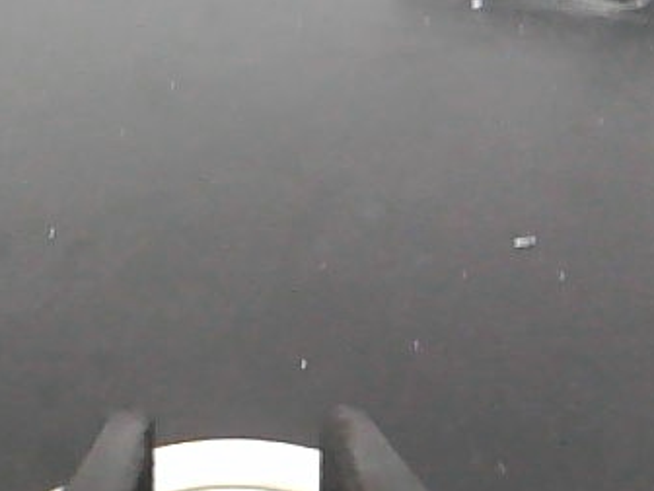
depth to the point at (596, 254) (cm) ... 35
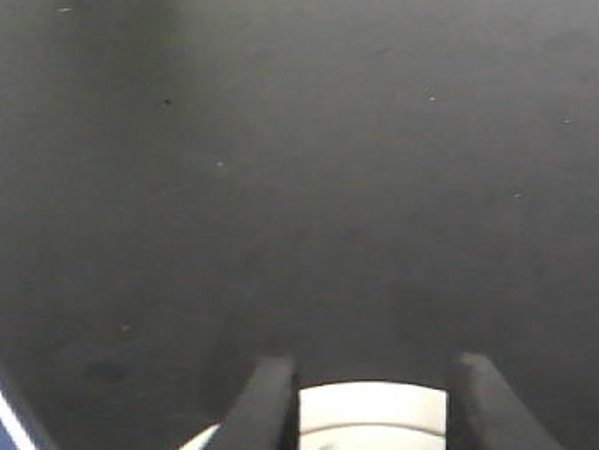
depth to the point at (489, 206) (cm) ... 56
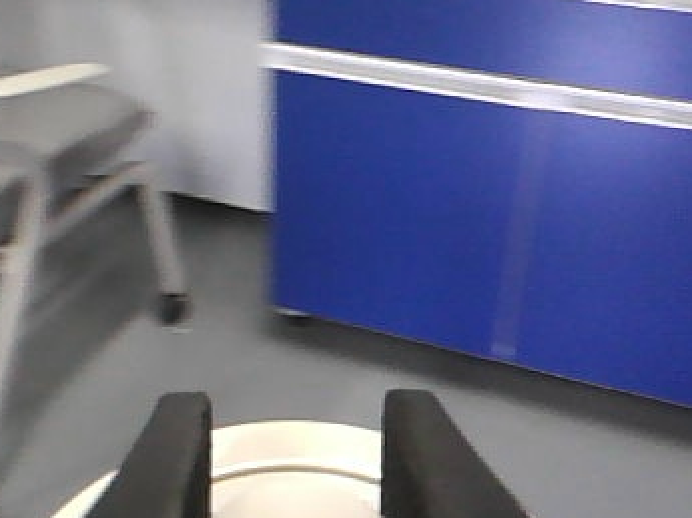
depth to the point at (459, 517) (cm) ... 9
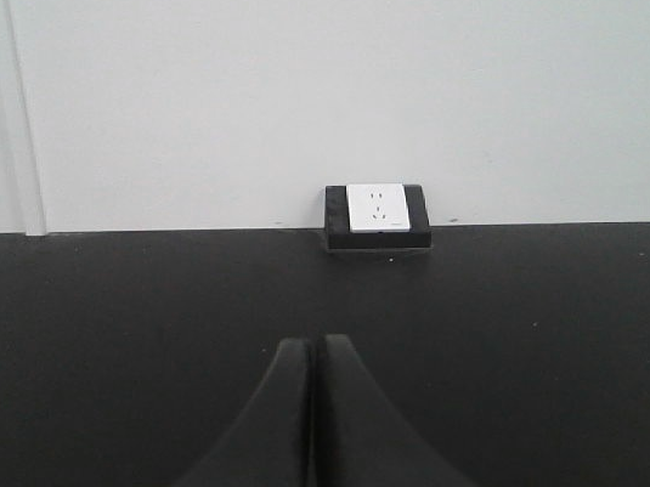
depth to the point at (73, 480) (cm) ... 44
